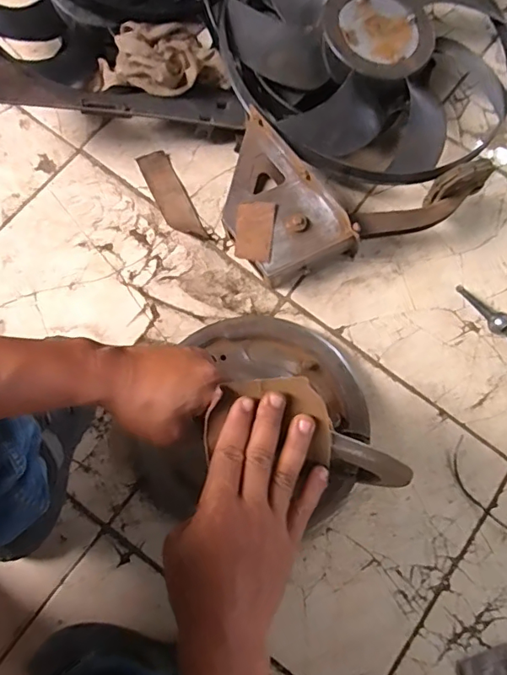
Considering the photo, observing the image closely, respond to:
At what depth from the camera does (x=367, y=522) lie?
669mm

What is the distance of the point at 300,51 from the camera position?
0.75m

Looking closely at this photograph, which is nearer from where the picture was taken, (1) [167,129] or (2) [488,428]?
(2) [488,428]

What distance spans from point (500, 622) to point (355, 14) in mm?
867

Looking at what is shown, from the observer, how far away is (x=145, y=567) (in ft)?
2.07

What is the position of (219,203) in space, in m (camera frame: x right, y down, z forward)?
(-0.052, -0.206, 0.786)

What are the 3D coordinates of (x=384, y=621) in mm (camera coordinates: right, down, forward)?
(170, 370, 636)

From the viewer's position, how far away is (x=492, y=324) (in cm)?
73.8

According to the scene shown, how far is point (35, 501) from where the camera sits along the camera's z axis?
547mm

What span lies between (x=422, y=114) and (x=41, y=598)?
83.5cm

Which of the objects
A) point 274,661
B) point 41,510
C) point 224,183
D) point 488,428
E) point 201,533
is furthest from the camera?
point 224,183

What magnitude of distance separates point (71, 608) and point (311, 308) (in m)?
0.51

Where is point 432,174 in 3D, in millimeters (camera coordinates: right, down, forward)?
(256, -233, 731)

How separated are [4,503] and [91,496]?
14.2 centimetres

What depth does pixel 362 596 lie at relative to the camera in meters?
0.64

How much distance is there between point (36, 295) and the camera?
0.72m

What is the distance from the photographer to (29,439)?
54.0cm

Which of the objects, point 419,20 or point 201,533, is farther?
point 419,20

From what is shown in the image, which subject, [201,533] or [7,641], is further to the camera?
[7,641]

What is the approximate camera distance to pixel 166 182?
2.580ft

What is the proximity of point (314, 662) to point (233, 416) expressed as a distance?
0.45m

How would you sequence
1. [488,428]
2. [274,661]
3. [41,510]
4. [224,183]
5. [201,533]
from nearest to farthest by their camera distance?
[201,533]
[41,510]
[274,661]
[488,428]
[224,183]

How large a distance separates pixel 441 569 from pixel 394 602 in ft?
0.26
